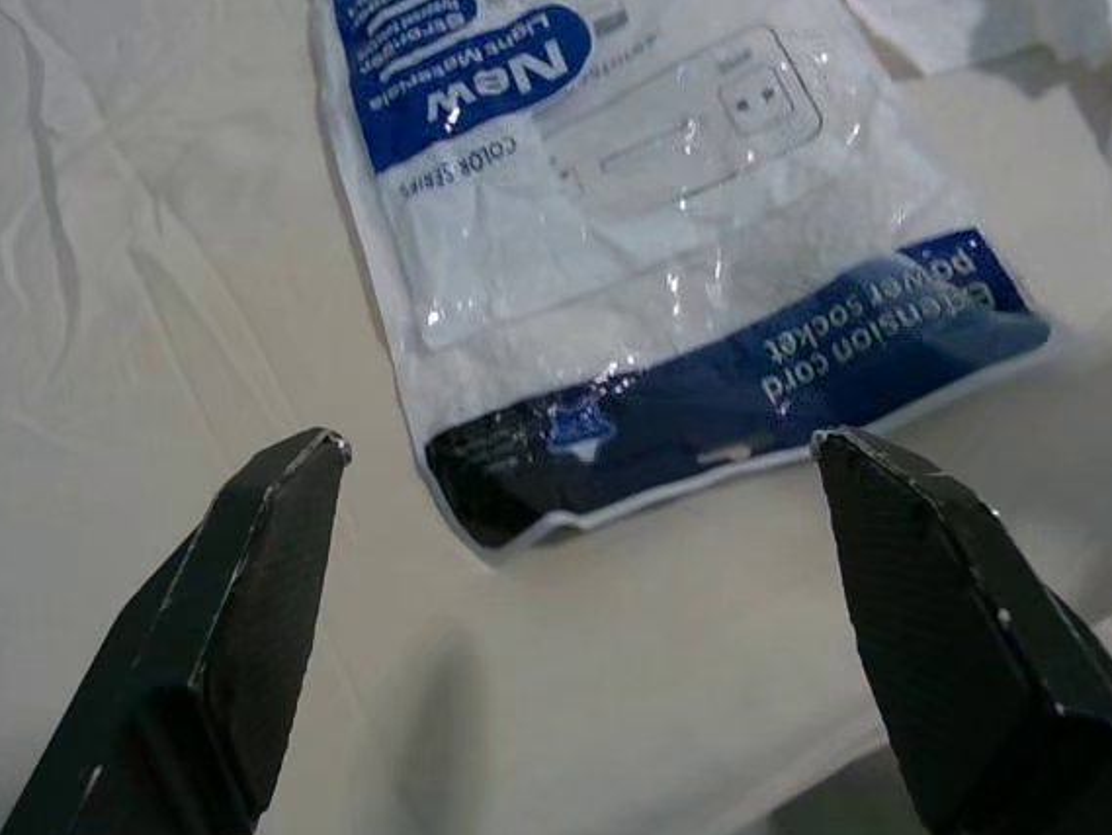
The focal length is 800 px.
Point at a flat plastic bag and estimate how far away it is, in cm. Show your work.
Position in the image: (651, 239)
Endpoints: (360, 240), (891, 86)
Size in the image = sqrt((891 - 360)^2 + (240 - 86)^2) = 553 px
Physical size: about 18.6 cm
Distance from the camera = focal length * physical size / size in the image = 800 * 18.6 / 553 = 26.9 cm
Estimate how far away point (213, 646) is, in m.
0.069
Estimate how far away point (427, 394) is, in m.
0.252
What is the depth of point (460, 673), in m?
0.219
